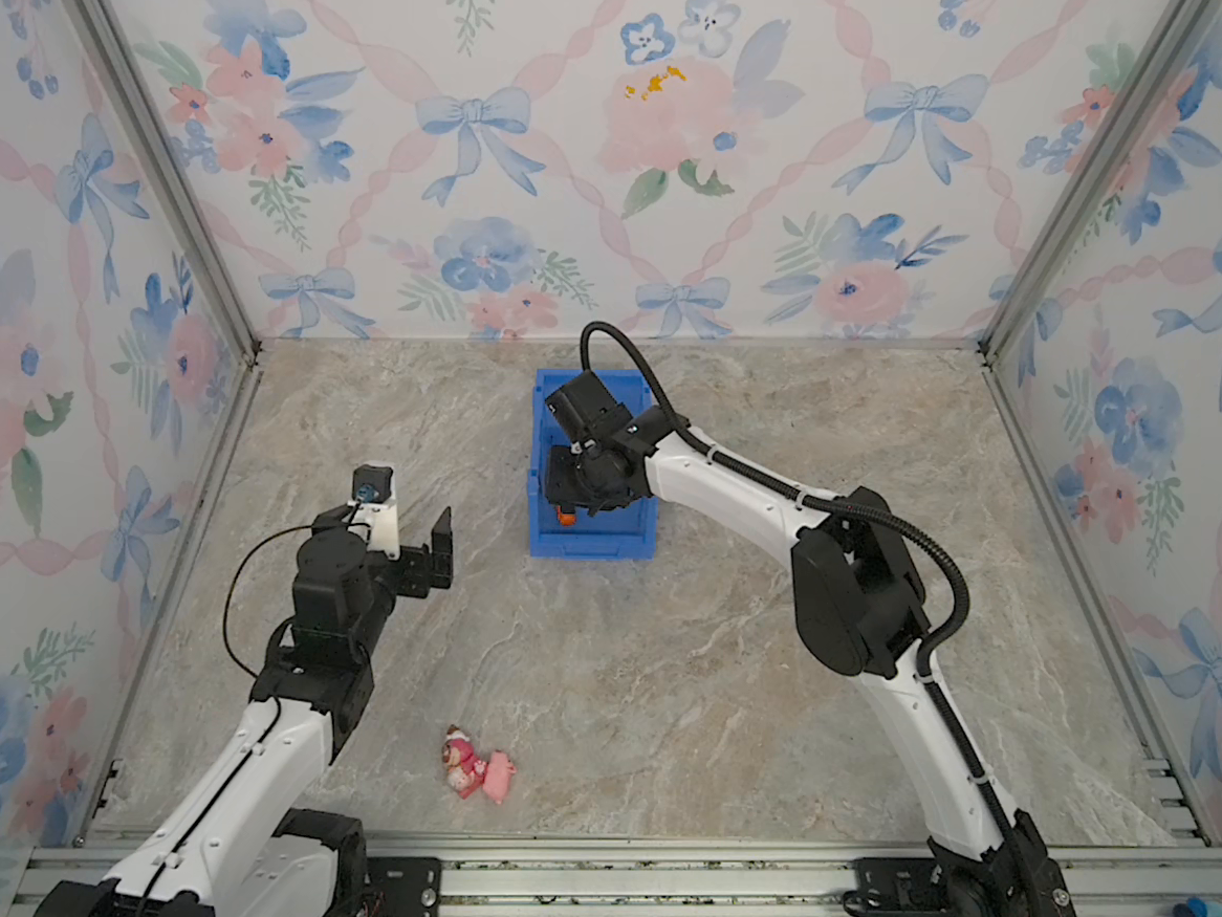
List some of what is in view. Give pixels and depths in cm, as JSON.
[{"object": "pink plush toy", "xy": [471, 774], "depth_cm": 79.9}]
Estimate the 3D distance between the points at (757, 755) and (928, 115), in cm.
79.1
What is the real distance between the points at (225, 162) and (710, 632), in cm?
85.5
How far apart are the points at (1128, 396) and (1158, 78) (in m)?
0.370
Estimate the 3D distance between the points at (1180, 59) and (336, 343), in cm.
114.2
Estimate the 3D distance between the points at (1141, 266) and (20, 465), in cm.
126.7
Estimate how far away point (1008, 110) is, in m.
0.957
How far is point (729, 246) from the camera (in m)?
1.125
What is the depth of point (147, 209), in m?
0.997
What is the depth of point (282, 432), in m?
1.125
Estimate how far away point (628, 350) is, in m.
0.774
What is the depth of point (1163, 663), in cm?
91.6
